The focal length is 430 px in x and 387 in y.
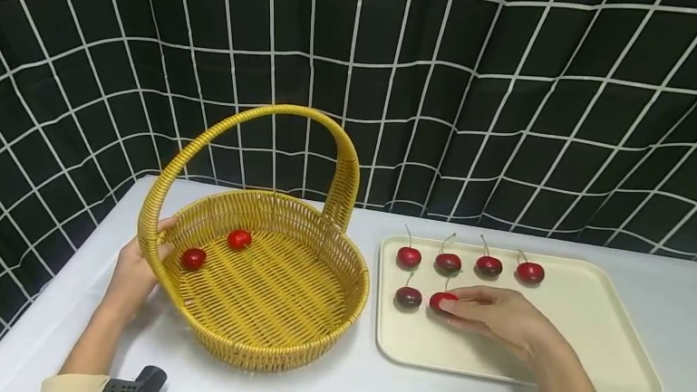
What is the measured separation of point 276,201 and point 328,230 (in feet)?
0.285

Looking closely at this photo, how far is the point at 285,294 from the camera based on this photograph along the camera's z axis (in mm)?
539

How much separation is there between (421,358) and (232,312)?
22.5 centimetres

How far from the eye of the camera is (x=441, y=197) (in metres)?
0.690

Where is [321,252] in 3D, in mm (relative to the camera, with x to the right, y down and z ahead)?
(-37, 86, 586)

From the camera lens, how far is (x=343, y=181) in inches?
20.09

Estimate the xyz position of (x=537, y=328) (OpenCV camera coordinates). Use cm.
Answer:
(18.3, 14.5, 45.2)

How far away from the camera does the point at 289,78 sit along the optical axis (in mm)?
577

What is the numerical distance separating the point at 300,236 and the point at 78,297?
30.6 cm

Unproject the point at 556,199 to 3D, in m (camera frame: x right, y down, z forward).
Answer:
(0.292, 0.007, 0.670)

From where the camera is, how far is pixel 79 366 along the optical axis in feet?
1.187

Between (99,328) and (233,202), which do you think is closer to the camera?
(99,328)

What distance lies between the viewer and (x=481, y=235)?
0.645 metres

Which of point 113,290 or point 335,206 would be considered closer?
point 113,290

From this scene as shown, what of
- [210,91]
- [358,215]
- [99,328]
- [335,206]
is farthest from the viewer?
[358,215]

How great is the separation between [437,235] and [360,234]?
0.359 ft

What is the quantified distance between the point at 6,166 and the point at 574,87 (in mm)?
708

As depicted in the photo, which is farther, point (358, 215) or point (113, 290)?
point (358, 215)

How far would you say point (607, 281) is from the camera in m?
0.620

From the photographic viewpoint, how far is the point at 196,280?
1.749ft

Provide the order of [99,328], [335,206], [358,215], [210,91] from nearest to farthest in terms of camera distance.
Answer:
1. [99,328]
2. [335,206]
3. [210,91]
4. [358,215]

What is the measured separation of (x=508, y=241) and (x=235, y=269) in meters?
0.387

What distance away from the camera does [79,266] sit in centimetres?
53.1
